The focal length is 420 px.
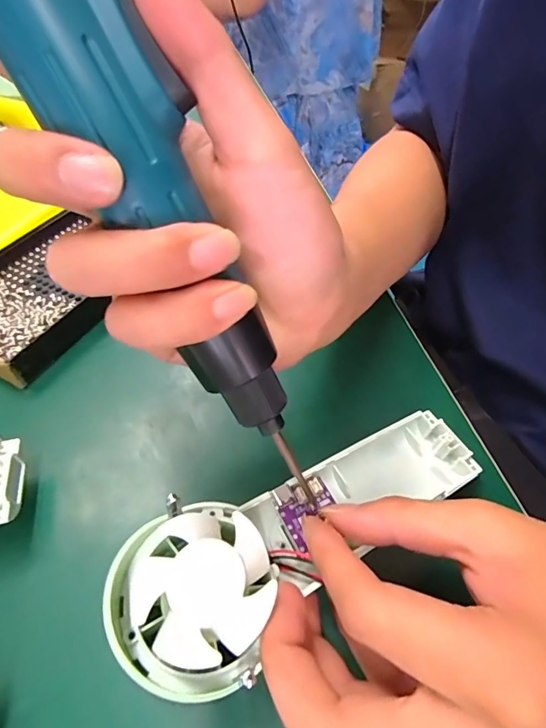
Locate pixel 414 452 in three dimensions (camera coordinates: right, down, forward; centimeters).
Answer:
(7.7, 4.7, 22.8)

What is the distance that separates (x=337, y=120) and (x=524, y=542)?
97.9cm

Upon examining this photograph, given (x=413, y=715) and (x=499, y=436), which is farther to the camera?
(x=499, y=436)

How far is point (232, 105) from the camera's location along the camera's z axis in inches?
4.83

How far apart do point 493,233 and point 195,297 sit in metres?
0.250

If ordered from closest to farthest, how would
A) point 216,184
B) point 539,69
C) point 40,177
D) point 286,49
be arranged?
point 40,177 < point 216,184 < point 539,69 < point 286,49

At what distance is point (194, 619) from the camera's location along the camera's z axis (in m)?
0.146

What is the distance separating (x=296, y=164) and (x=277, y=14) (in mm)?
880

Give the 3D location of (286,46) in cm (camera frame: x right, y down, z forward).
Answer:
(2.7, -63.3, 80.6)

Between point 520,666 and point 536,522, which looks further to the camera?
point 536,522

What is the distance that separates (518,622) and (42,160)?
0.180 metres

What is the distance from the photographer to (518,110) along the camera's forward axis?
23.0 centimetres

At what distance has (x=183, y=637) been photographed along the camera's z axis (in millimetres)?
143

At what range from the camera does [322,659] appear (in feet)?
0.535

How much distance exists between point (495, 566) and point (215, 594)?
9.6cm

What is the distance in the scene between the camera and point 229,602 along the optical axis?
150 millimetres

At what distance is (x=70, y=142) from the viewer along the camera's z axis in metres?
0.108

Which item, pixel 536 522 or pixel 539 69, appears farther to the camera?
pixel 539 69

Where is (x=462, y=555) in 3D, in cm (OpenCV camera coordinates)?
(6.9, 6.9, 15.5)

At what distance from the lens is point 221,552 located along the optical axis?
16.0cm

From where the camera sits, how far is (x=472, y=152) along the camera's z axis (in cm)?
25.9

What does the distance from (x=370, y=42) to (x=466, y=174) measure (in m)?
0.808

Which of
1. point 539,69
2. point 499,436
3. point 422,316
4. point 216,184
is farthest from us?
point 422,316
